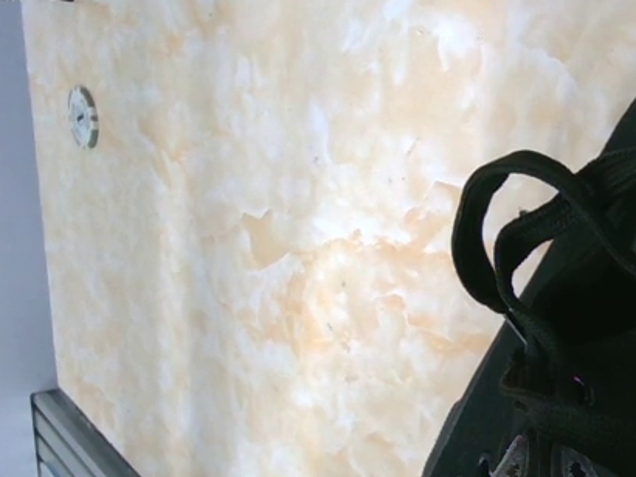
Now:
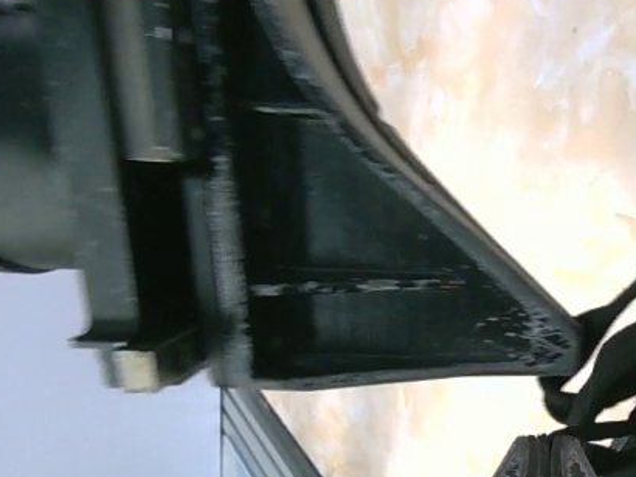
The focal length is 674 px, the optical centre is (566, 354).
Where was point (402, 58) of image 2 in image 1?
[200, 23]
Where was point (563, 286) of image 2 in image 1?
[390, 265]
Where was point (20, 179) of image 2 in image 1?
out of view
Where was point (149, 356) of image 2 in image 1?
out of view
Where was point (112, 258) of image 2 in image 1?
out of view
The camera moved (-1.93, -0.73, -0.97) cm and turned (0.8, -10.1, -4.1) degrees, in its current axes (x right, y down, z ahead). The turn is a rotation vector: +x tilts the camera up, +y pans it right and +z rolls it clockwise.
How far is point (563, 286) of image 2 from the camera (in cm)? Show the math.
Match in image 1: (390, 265)
Lens distortion: small
Without the rotation = (390, 265) rotated by (-0.8, 10.1, 4.1) degrees = (519, 269)
Disparity in x = 519 - 563 = -44 px
Pixels from centre = 519 - 566 = -47 px
Depth = (focal length * move right - pixels from centre * move ahead) / disparity = (674 * (-1.93) - (-47) * (-0.97)) / (-44) = (-1300.82 - 45.59) / (-44) = -1346.41 / (-44) = 30.6 cm
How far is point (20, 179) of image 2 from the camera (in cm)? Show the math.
Match in image 1: out of view, so can't triangulate
Depth: about 13.5 cm
